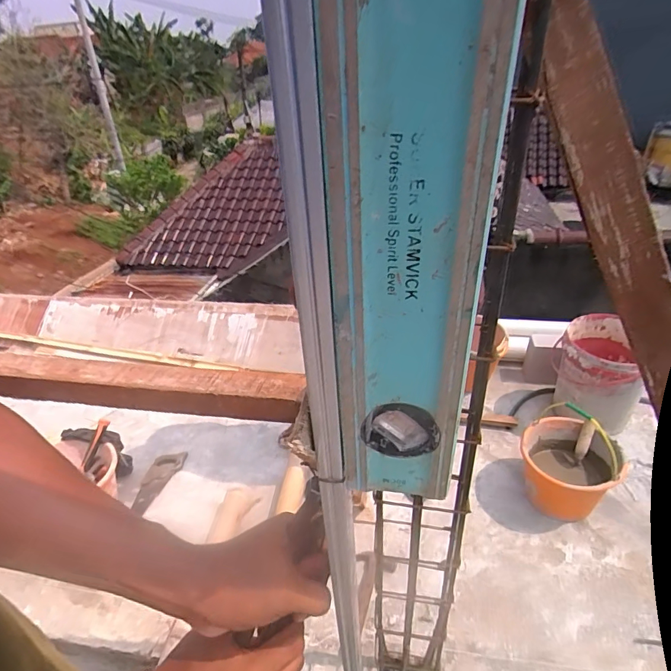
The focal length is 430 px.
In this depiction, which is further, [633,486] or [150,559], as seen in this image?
[633,486]

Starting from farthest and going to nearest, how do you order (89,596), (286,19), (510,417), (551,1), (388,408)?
(510,417), (89,596), (551,1), (388,408), (286,19)

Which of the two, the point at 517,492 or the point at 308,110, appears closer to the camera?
the point at 308,110

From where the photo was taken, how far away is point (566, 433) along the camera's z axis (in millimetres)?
1487

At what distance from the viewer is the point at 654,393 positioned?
1.516ft

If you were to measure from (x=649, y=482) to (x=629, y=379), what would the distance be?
39.2 cm

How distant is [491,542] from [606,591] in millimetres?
314

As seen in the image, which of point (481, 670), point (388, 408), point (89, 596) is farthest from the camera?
point (89, 596)

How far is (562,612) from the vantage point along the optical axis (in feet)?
3.86

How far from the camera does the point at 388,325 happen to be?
0.19 meters

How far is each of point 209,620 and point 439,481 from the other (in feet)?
0.69

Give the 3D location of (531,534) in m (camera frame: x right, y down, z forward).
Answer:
(0.622, 0.632, 1.365)

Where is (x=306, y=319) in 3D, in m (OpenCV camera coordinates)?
(-0.013, -0.007, 0.195)

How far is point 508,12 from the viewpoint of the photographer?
11.6 centimetres

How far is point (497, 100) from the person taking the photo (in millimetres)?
131

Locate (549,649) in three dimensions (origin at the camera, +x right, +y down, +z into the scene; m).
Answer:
(0.544, 0.796, 1.090)

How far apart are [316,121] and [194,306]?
240.9 cm

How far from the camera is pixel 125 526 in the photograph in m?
0.32

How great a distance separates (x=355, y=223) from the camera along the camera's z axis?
16.3 centimetres

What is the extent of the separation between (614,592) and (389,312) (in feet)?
4.79

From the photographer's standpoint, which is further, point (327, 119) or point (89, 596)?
point (89, 596)

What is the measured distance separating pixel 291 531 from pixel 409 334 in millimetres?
228

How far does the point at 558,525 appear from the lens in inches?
54.49
